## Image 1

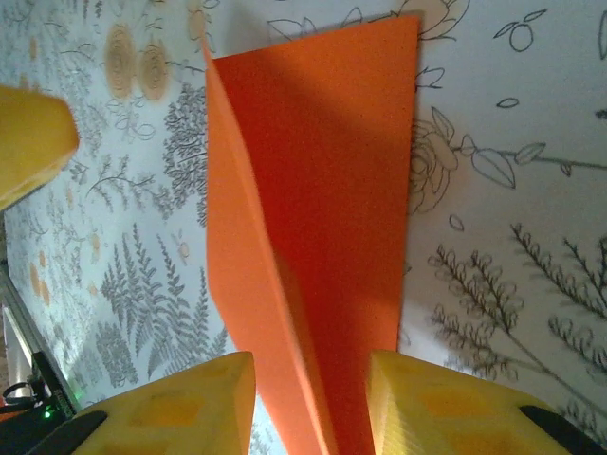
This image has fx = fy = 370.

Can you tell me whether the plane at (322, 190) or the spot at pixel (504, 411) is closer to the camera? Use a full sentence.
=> Of the spot at pixel (504, 411) and the plane at (322, 190), the one nearer the lens is the spot at pixel (504, 411).
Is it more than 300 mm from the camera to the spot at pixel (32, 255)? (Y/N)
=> Y
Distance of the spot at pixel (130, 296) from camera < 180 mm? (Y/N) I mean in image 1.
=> N
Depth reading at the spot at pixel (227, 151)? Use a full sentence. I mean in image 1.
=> The spot at pixel (227, 151) sits 147 mm from the camera.
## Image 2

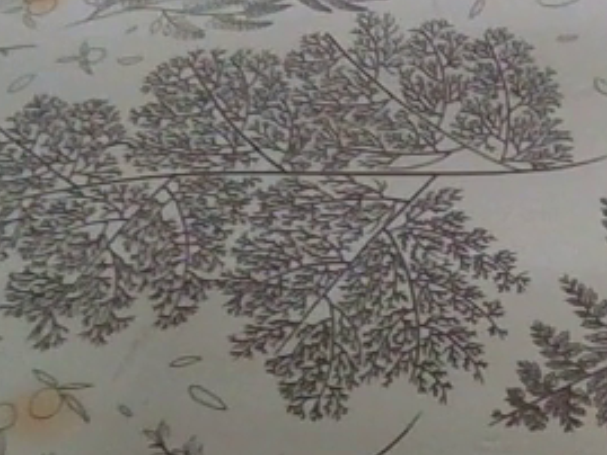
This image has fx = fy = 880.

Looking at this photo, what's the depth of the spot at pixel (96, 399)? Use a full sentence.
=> In camera coordinates, the spot at pixel (96, 399) has a depth of 185 mm.
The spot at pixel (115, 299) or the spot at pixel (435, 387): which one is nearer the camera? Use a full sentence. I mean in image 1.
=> In the depth comparison of the spot at pixel (115, 299) and the spot at pixel (435, 387), the closer one is the spot at pixel (435, 387).
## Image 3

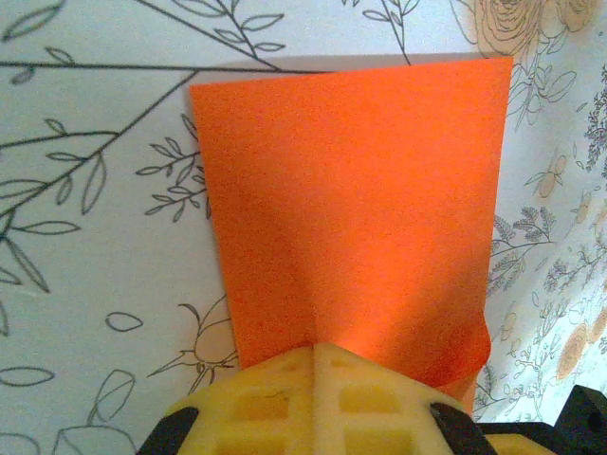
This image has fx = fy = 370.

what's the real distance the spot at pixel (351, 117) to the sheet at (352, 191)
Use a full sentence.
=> Going straight from the spot at pixel (351, 117) to the sheet at (352, 191) covers 16 mm.
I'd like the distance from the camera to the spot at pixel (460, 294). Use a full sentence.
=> Along the camera's viewing axis, the spot at pixel (460, 294) is 125 mm out.
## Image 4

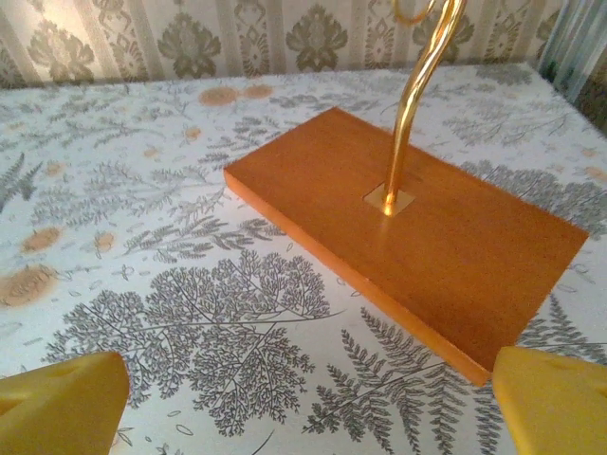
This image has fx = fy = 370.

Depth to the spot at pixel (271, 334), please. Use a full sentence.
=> The spot at pixel (271, 334) has a depth from the camera of 202 mm.
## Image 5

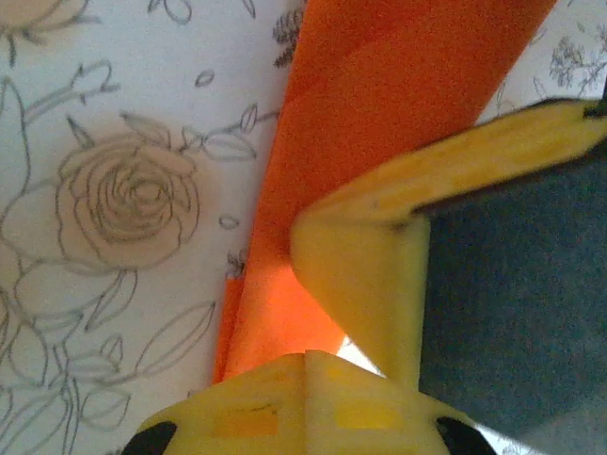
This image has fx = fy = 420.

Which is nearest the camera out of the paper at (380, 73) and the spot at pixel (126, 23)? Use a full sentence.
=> Of the spot at pixel (126, 23) and the paper at (380, 73), the one nearer the lens is the spot at pixel (126, 23).
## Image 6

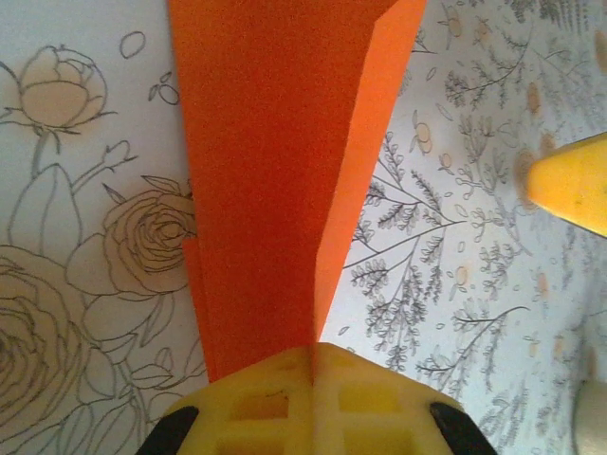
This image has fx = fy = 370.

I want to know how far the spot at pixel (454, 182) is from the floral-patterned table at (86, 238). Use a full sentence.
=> The spot at pixel (454, 182) and the floral-patterned table at (86, 238) sit about 154 mm from each other.
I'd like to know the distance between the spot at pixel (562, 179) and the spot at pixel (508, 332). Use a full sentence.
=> The estimated distance from the spot at pixel (508, 332) to the spot at pixel (562, 179) is 91 mm.
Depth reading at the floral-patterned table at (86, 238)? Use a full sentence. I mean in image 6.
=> Measured from the camera, the floral-patterned table at (86, 238) is 83 mm away.
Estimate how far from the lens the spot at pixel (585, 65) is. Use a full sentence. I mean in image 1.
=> In camera coordinates, the spot at pixel (585, 65) has a depth of 73 mm.
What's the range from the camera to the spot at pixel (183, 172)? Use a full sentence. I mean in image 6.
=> By my estimate, the spot at pixel (183, 172) is 97 mm from the camera.
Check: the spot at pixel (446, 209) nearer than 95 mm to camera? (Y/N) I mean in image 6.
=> N
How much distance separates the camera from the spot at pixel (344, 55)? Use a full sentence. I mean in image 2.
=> By my estimate, the spot at pixel (344, 55) is 222 mm from the camera.
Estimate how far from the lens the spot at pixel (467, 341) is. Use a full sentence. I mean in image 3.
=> The depth at the spot at pixel (467, 341) is 137 mm.
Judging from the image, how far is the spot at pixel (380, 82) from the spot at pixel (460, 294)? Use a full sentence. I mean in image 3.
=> The spot at pixel (460, 294) lies at a distance from the spot at pixel (380, 82) of about 79 mm.
